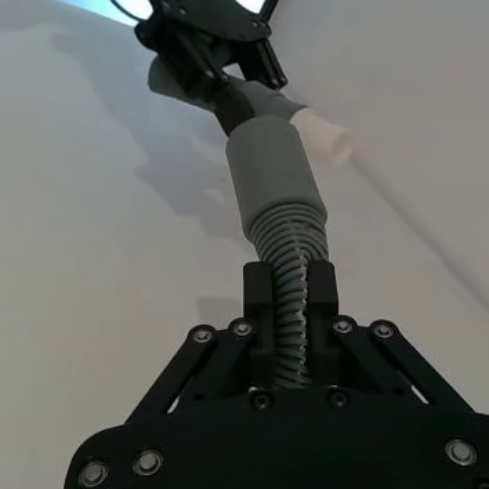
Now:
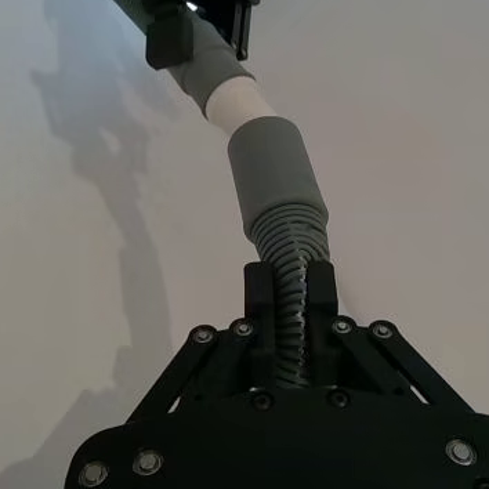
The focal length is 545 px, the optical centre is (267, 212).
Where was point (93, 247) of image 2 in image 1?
[164, 313]
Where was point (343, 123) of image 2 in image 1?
[395, 106]
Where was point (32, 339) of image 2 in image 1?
[125, 407]
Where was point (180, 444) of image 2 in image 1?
on the gripper
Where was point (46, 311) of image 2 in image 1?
[133, 381]
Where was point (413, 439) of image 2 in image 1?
on the gripper
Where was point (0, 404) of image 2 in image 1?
hidden
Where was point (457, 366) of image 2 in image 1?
out of view
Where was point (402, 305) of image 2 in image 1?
out of view
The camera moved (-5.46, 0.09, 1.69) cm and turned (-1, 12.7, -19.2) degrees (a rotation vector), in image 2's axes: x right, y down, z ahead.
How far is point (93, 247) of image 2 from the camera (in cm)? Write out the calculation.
In image 1: (164, 313)
Lens distortion: small
With the camera's turn undone = (164, 313) rotated by (1, -12.7, 19.2) degrees = (5, 247)
Disparity in x = 5 - 93 = -88 px
Pixels from centre = 5 - 267 = -262 px
Depth = (focal length × move right - pixels from centre × move ahead) / disparity = (545 × (-5.46) - (-262) × 1.69) / (-88) = (-2975.7 - (-442.78)) / (-88) = -2532.92 / (-88) = 28.8 cm
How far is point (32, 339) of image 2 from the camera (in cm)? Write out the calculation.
In image 1: (125, 407)
Lens distortion: small
With the camera's turn undone = (125, 407) rotated by (1, -12.7, 19.2) degrees = (-74, 331)
Disparity in x = -74 - 32 = -106 px
Pixels from centre = -74 - 267 = -341 px
Depth = (focal length × move right - pixels from centre × move ahead) / disparity = (545 × (-5.46) - (-341) × 1.69) / (-106) = (-2975.7 - (-576.29)) / (-106) = -2399.41 / (-106) = 22.6 cm
